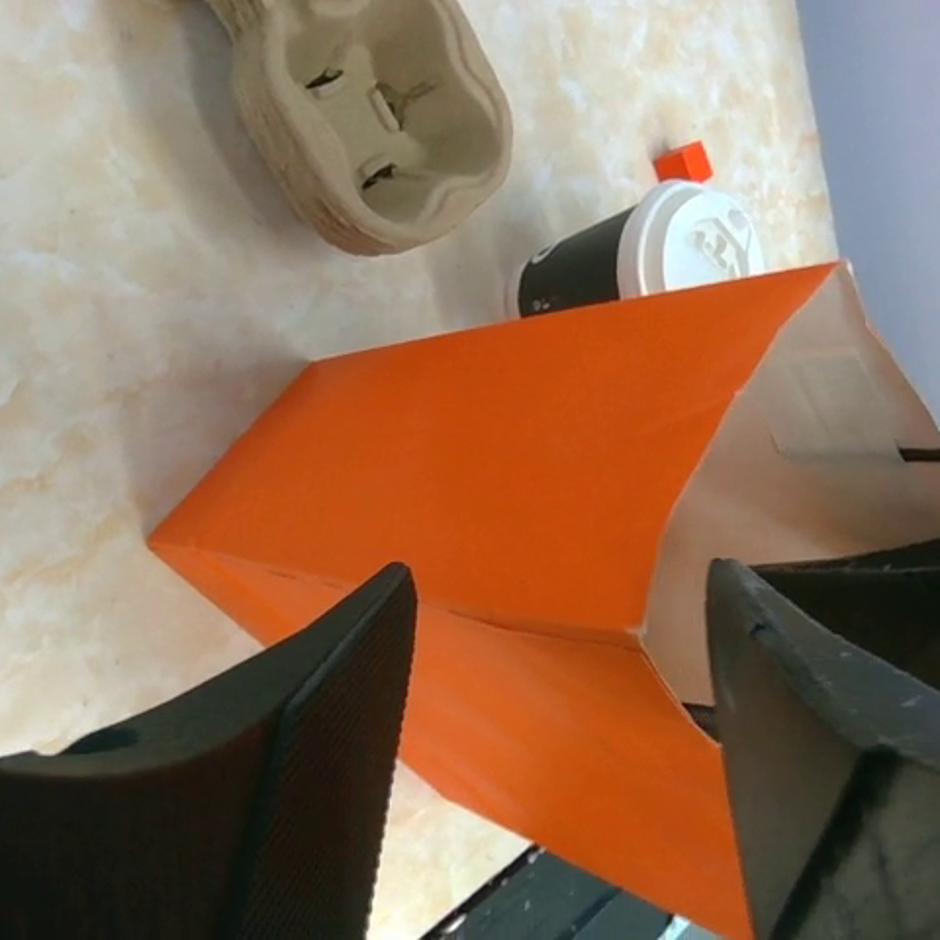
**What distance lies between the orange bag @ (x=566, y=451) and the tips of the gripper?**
~59 millimeters

